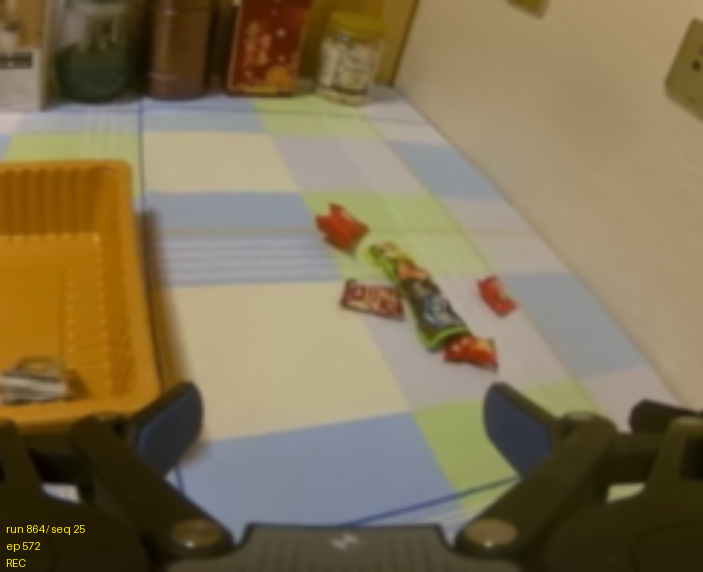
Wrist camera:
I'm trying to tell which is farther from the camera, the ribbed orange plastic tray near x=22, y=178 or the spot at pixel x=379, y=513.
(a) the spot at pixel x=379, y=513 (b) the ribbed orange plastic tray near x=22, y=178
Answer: b
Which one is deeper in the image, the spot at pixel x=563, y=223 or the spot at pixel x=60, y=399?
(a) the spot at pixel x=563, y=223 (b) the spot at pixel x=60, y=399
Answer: a
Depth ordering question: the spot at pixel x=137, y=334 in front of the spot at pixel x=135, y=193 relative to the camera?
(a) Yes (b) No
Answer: a
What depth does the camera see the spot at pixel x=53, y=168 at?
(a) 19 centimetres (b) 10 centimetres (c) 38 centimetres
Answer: c
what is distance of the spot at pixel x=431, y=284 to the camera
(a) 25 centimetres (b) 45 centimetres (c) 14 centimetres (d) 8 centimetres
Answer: b
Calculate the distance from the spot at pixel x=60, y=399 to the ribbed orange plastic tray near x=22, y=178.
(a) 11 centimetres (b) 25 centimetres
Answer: b
